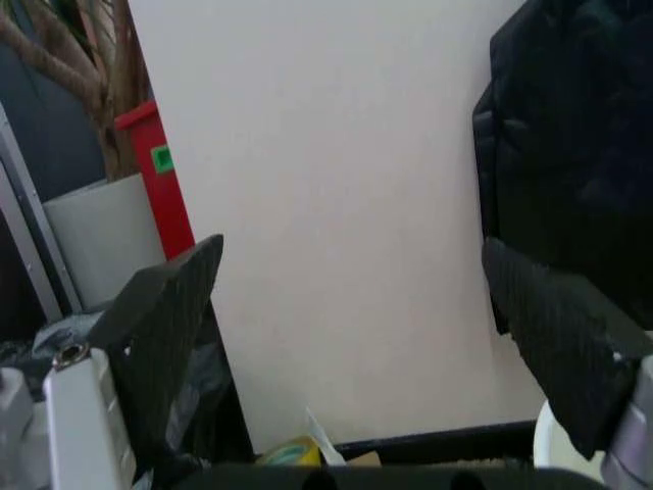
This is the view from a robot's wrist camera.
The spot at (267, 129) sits 489 millimeters from the camera.
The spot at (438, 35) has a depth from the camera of 425 millimeters.
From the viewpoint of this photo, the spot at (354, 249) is 517 millimeters away.
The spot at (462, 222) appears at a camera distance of 481 millimeters.
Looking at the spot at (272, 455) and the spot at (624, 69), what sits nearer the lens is the spot at (624, 69).
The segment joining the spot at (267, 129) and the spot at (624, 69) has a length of 430 millimeters.
